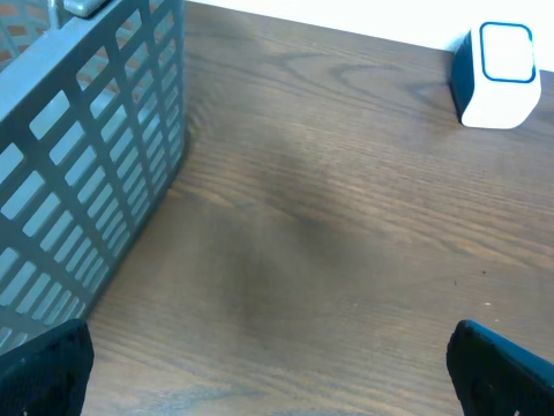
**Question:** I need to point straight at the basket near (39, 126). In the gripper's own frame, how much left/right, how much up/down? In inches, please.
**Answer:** left by 4.2; up by 1.2

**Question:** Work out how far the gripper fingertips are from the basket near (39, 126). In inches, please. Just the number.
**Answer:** 6.0

